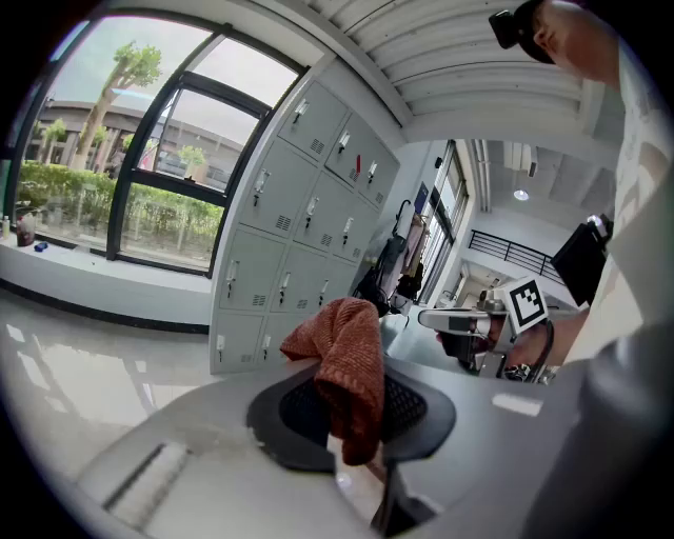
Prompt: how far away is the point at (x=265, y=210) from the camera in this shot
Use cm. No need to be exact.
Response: 69 cm

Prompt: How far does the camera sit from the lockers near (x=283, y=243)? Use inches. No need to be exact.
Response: 31 in

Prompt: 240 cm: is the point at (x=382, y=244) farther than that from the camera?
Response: No

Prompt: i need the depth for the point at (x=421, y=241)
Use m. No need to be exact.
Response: 1.62 m

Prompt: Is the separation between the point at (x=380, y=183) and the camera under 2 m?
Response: Yes

